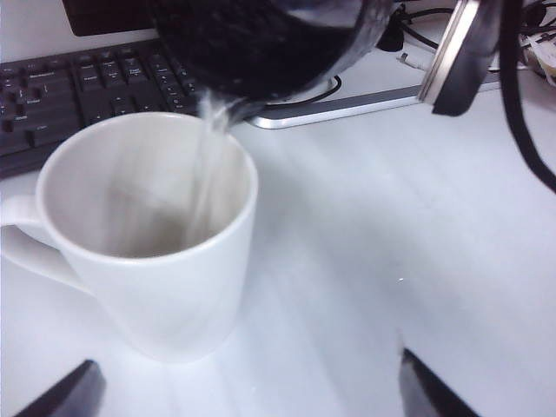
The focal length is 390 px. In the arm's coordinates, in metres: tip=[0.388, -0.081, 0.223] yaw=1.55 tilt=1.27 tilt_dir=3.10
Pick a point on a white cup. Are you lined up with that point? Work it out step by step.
White cup: at (157, 261)
Spot straight below the gripper: below the image
Error right in the image ≈ -0.034 m
Error up in the image ≈ 0.042 m
Image right, in the arm's axes = (cos(yaw), sin(yaw)) = (cos(1.55), sin(1.55)) = (0.021, 1.000)
Image up, in the arm's axes = (-sin(yaw), cos(yaw)) = (-1.000, 0.021)
Move = error right × image right + error up × image up = -0.034 × (0.021, 1.000) + 0.042 × (-1.000, 0.021) = (-0.043, -0.033) m
New position = tip + move = (0.388, -0.081) + (-0.043, -0.033) = (0.345, -0.114) m
Length of the move = √((-0.043)² + (-0.033)²) = 0.054 m
Lined up (within 0.02 m)? 0.054 ≥ 0.02, so no
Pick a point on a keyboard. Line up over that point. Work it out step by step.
Keyboard: at (52, 96)
Spot straight below the gripper: below the image
Error right in the image ≈ -0.177 m
Error up in the image ≈ 0.247 m
Image right, in the arm's axes = (cos(yaw), sin(yaw)) = (cos(1.55), sin(1.55)) = (0.021, 1.000)
Image up, in the arm's axes = (-sin(yaw), cos(yaw)) = (-1.000, 0.021)
Move = error right × image right + error up × image up = -0.177 × (0.021, 1.000) + 0.247 × (-1.000, 0.021) = (-0.251, -0.172) m
New position = tip + move = (0.388, -0.081) + (-0.251, -0.172) = (0.137, -0.253) m
Length of the move = √((-0.251)² + (-0.172)²) = 0.304 m
Lined up to begin with (within 0.02 m)? 0.304 ≥ 0.02, so no
